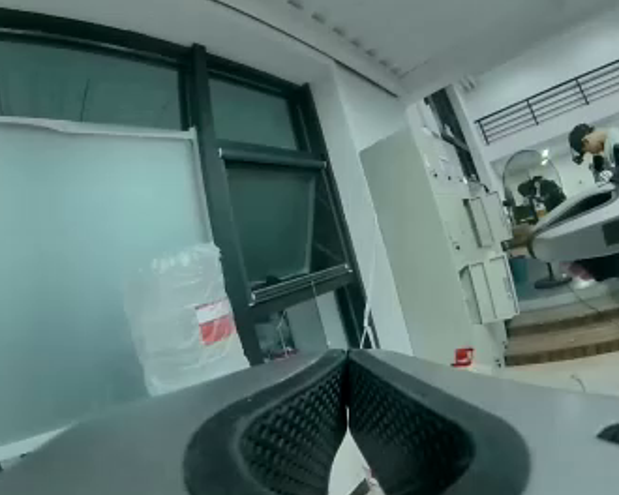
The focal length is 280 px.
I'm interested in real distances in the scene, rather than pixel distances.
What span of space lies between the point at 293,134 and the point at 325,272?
42.48 inches

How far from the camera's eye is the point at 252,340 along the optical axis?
51.37 inches

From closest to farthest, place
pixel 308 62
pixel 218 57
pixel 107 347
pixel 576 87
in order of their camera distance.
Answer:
pixel 107 347 < pixel 218 57 < pixel 308 62 < pixel 576 87

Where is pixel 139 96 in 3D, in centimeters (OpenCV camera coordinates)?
(-90.0, -76.0, 124.7)

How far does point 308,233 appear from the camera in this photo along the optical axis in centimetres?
195.9

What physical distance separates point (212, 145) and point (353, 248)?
1108mm

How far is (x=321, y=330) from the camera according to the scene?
6.643ft

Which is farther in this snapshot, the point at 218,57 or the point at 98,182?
the point at 218,57

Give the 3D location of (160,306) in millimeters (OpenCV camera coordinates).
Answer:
(-351, 143, 636)

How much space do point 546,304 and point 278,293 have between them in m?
2.265

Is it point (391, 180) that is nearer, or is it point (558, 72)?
point (391, 180)

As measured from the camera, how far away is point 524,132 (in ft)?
17.205

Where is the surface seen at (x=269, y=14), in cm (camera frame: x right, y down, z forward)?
(-26.8, -137.6, 135.9)

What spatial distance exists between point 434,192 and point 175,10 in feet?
5.531

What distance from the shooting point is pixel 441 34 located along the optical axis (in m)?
1.942

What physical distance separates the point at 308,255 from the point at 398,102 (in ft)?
6.439

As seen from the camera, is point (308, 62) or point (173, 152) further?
point (308, 62)

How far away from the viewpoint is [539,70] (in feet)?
15.214

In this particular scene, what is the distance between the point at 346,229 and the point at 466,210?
3.018 ft

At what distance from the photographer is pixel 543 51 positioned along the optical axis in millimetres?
4435

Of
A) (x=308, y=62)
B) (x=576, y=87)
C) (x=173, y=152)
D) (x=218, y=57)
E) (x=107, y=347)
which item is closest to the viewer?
(x=107, y=347)

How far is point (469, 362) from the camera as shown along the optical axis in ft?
4.176

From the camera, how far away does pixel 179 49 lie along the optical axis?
1.306 meters
